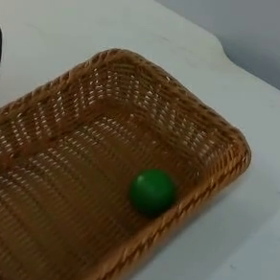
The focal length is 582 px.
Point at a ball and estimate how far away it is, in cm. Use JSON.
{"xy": [152, 190], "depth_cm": 54.6}
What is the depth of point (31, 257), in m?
0.535
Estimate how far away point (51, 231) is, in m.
0.555
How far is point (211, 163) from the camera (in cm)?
59.9
